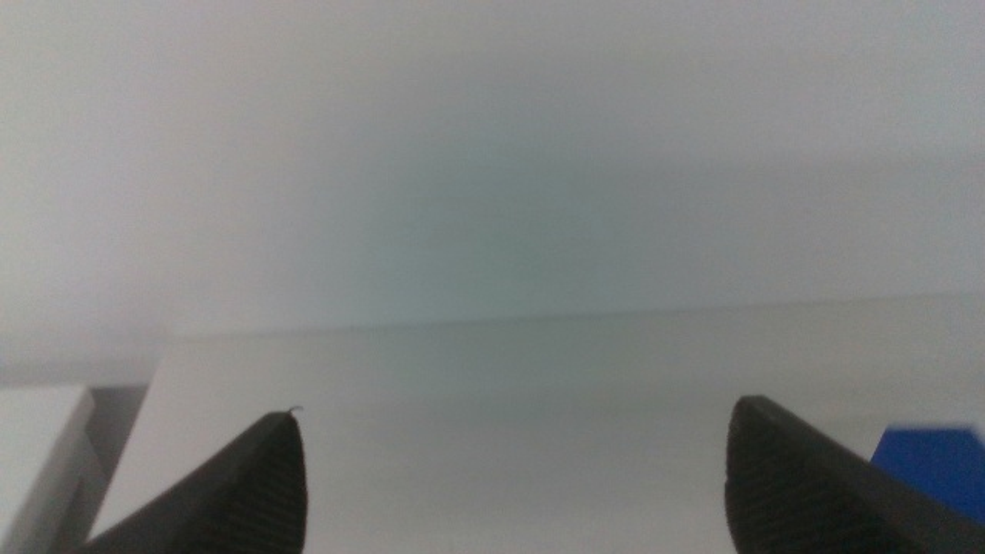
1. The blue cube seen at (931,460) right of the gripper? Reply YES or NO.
YES.
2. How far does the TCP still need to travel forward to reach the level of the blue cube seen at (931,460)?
8.0 inches.
